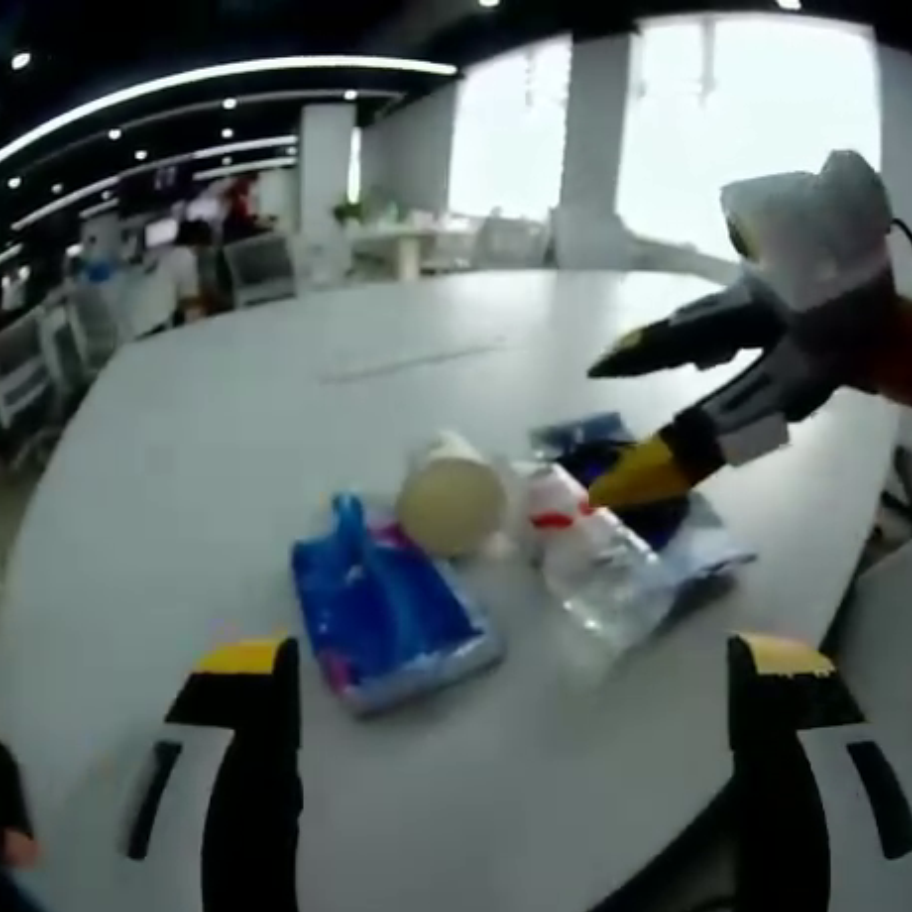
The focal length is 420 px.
Before I do anything, I need to know how wide the paper cup at column 455, row 496 is. (Unit: centimetres) No need to be exact. Reply in plain English. Just about 7 cm.
Please compare the white desk at column 215, row 455 and the paper cup at column 455, row 496 and say which is nearer to the camera. Reply in plain English. Closer: the paper cup
I'd like the distance from the camera to the blue tissue pack at column 393, row 619. (Unit: centimetres) No need to be exact. Reply in plain English. I'd say 20 cm.
